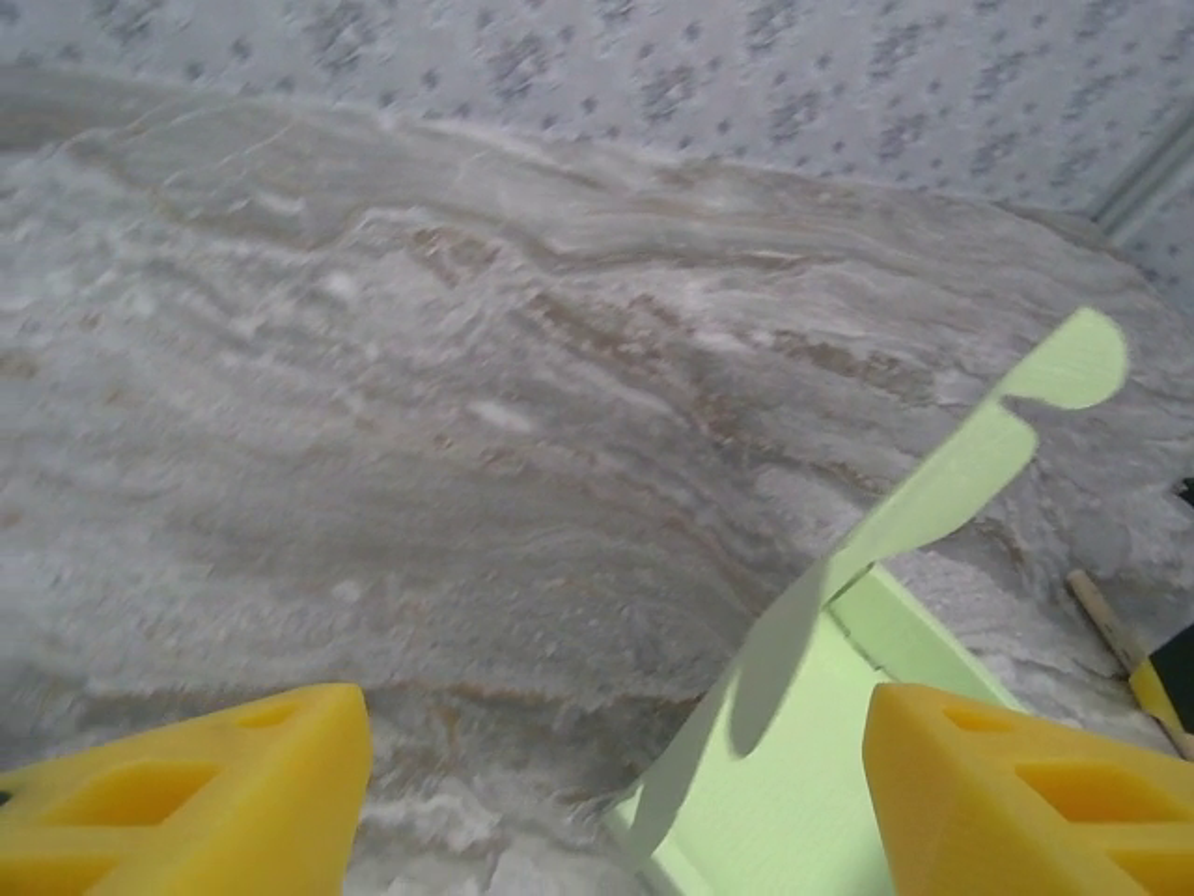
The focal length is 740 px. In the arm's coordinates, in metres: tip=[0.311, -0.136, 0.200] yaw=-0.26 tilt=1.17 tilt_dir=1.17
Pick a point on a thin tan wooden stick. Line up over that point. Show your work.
Thin tan wooden stick: at (1116, 635)
Going straight down, the gripper lands: below the image
Gap right in the image ≈ 0.346 m
Gap up in the image ≈ 0.145 m
Image right, in the arm's axes = (cos(yaw), sin(yaw)) = (cos(-0.26), sin(-0.26)) = (0.966, -0.257)
Image up, in the arm's axes = (-sin(yaw), cos(yaw)) = (0.257, 0.966)
Move = gap right × image right + gap up × image up = 0.346 × (0.966, -0.257) + 0.145 × (0.257, 0.966) = (0.372, 0.051) m
New position = tip + move = (0.311, -0.136) + (0.372, 0.051) = (0.683, -0.085) m
Length of the move = √(0.372² + 0.051²) = 0.375 m
Lined up to begin with (within 0.02 m)? 0.375 ≥ 0.02, so no
